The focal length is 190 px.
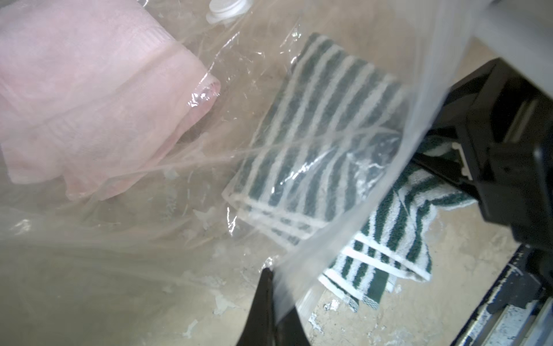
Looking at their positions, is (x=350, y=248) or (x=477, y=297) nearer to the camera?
(x=350, y=248)

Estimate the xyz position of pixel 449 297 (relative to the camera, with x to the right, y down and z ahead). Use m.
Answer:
(0.185, 0.127, 0.205)

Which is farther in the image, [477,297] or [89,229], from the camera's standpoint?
[477,297]

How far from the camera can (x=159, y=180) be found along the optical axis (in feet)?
0.654

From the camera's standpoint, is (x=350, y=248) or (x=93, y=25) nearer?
(x=350, y=248)

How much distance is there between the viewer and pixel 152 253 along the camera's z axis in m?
0.187

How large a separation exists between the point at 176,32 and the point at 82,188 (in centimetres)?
18.8

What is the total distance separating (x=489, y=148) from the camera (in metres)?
0.092

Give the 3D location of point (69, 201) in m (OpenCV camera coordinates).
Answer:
(-0.200, 0.029, 0.187)

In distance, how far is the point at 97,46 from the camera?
19.0 cm

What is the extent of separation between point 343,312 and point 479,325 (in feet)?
0.485

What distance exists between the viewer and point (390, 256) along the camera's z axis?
0.468ft

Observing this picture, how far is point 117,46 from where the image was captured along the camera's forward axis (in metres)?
0.193

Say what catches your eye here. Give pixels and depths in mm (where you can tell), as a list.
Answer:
- pink towel (75, 90): 184 mm
- white valve cap (227, 7)

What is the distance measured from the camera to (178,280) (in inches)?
7.28

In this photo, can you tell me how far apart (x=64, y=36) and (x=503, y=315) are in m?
0.519

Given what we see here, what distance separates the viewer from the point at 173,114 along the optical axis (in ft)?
0.661

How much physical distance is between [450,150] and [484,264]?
0.192 m
